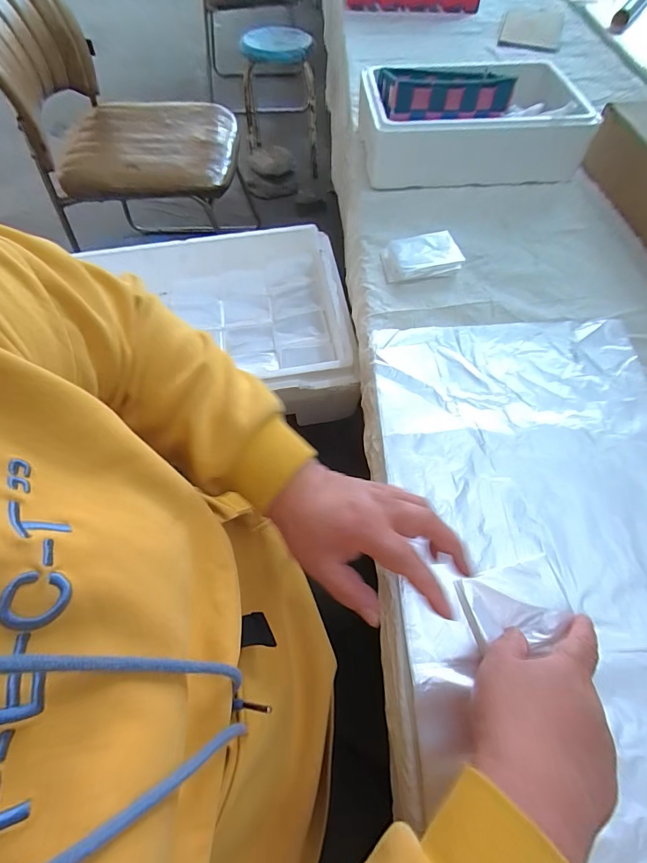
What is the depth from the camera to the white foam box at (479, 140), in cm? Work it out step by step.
Opposite edges: (358, 129), (600, 120)
Physical span across the line of sight: about 36.3 cm
Span in the image = sqrt((600 - 358)^2 + (129 - 120)^2) = 242 px
Focal length: about 390 px
Depth = focal length * physical span / span in the image = 390 * 36.3 / 242 = 58.5 cm
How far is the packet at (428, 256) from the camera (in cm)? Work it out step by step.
Opposite edges: (382, 265), (460, 250)
Physical span across the line of sight: about 10.6 cm
Span in the image = sqrt((460 - 382)^2 + (265 - 250)^2) = 79 px
Depth = focal length * physical span / span in the image = 390 * 10.6 / 79 = 52.3 cm
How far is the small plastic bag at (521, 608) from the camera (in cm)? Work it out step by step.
Opposite edges: (468, 625), (565, 595)
Physical span across the line of sight: about 8.5 cm
Span in the image = sqrt((565 - 468)^2 + (625 - 595)^2) = 102 px
Depth = focal length * physical span / span in the image = 390 * 8.5 / 102 = 32.5 cm
